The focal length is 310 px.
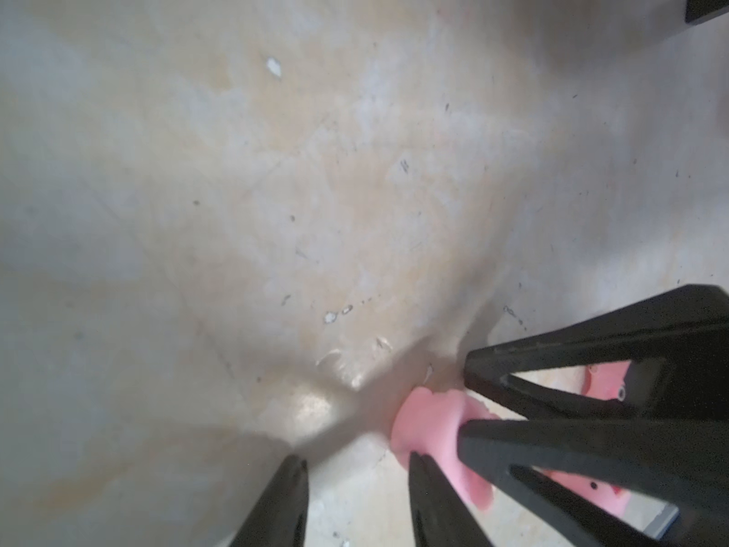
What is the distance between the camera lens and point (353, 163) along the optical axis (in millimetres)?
90

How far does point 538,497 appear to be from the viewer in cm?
8.7

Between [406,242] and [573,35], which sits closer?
[406,242]

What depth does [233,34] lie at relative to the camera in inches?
2.81

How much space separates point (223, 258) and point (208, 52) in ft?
0.143

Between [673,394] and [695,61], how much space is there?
215 mm

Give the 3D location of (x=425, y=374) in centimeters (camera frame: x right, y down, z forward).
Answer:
(2.3, 3.5, 11.4)

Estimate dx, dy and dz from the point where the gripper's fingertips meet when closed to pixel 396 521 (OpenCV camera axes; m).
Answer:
(0.017, 0.035, 0.022)

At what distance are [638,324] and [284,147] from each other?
0.371ft

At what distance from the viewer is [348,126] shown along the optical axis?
0.089 m

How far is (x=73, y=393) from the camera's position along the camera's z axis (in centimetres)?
6.1

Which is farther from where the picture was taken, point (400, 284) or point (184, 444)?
point (400, 284)

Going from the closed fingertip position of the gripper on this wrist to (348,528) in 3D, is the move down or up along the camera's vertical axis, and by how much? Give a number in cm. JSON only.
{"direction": "down", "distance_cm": 2.9}

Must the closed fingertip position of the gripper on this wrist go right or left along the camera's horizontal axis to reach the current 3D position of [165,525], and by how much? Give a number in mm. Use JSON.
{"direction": "left", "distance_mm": 45}

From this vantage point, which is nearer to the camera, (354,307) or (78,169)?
(78,169)

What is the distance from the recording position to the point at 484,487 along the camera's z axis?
95mm

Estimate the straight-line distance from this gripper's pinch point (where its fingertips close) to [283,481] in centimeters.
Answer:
2.4

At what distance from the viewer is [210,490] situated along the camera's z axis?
0.078m

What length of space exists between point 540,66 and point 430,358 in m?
0.116

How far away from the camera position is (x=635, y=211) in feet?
0.610

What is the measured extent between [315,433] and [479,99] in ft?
0.393

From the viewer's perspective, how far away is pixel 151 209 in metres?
0.066

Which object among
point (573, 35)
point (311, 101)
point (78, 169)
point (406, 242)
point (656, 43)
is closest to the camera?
point (78, 169)

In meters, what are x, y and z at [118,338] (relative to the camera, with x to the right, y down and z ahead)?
(-0.055, 0.014, 0.064)

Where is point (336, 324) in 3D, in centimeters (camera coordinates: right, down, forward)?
(-0.9, 1.5, 9.3)

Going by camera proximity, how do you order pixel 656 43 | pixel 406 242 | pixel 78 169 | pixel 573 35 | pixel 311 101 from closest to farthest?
pixel 78 169 → pixel 311 101 → pixel 406 242 → pixel 573 35 → pixel 656 43

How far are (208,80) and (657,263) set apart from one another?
268 mm
